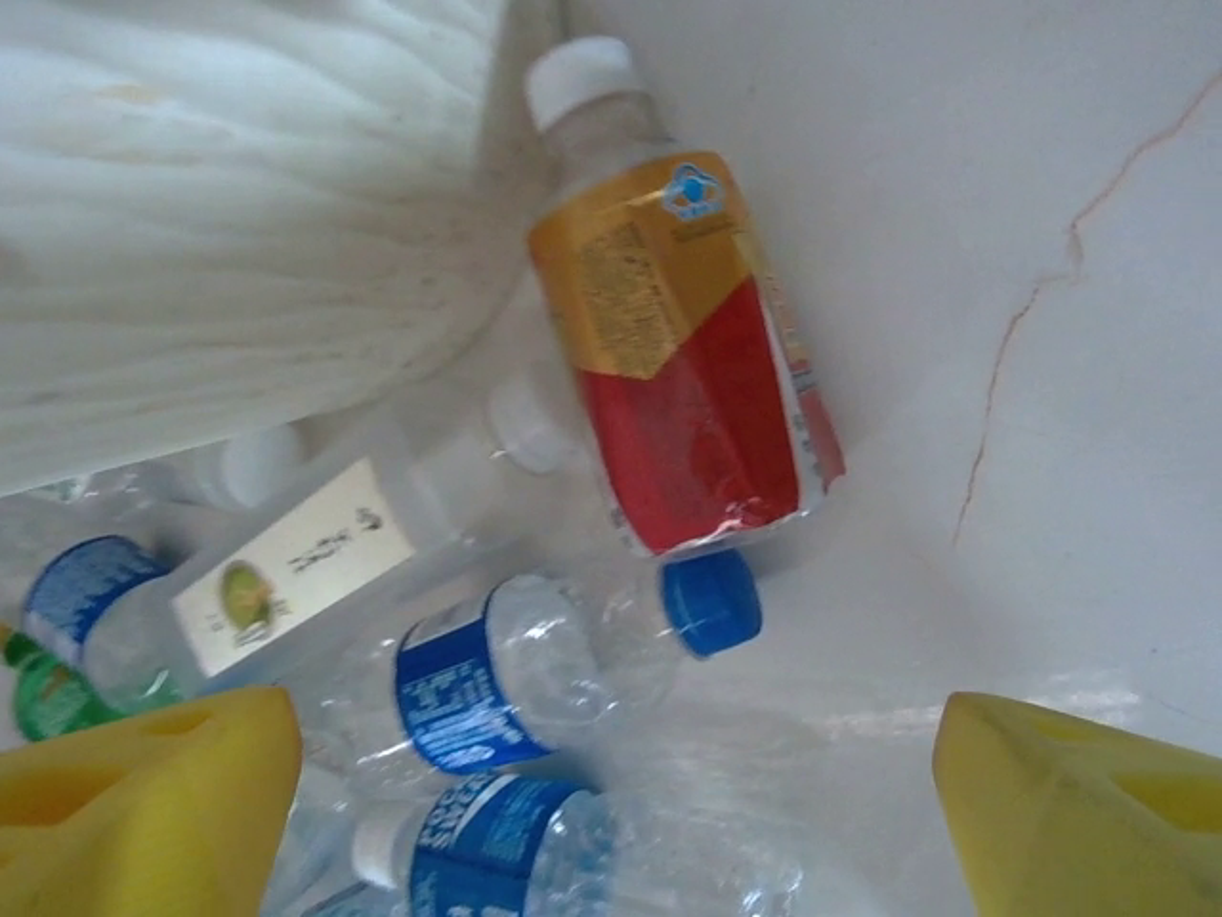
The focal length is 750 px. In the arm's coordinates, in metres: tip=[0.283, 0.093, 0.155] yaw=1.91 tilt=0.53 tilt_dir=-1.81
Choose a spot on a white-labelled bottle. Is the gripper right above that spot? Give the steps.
White-labelled bottle: pixel (524, 673)
Going straight down, the gripper lands at: (829, 492)
Error right in the picture ≈ -0.074 m
Error up in the picture ≈ -0.051 m
Picture right, in the arm's axes = (cos(yaw), sin(yaw)) = (cos(1.91), sin(1.91)) = (-0.333, 0.943)
Picture up, in the arm's axes = (-sin(yaw), cos(yaw)) = (-0.943, -0.333)
Move = error right × picture right + error up × picture up = -0.074 × (-0.333, 0.943) + (-0.051) × (-0.943, -0.333) = (0.073, -0.053) m
New position = tip + move = (0.283, 0.093) + (0.073, -0.053) = (0.356, 0.040) m
Distance to move = √(0.073² + (-0.053)²) = 0.090 m
Lined up (within 0.02 m)? 0.090 ≥ 0.02, so no
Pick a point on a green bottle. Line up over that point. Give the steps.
Green bottle: pixel (58, 702)
Going straight down, the gripper lands at: (829, 492)
Error right in the picture ≈ -0.330 m
Error up in the picture ≈ -0.126 m
Picture right, in the arm's axes = (cos(yaw), sin(yaw)) = (cos(1.91), sin(1.91)) = (-0.333, 0.943)
Picture up, in the arm's axes = (-sin(yaw), cos(yaw)) = (-0.943, -0.333)
Move = error right × picture right + error up × picture up = -0.330 × (-0.333, 0.943) + (-0.126) × (-0.943, -0.333) = (0.229, -0.269) m
New position = tip + move = (0.283, 0.093) + (0.229, -0.269) = (0.512, -0.176) m
Distance to move = √(0.229² + (-0.269)²) = 0.353 m
Lined up before the move (within 0.02 m)? 0.353 ≥ 0.02, so no
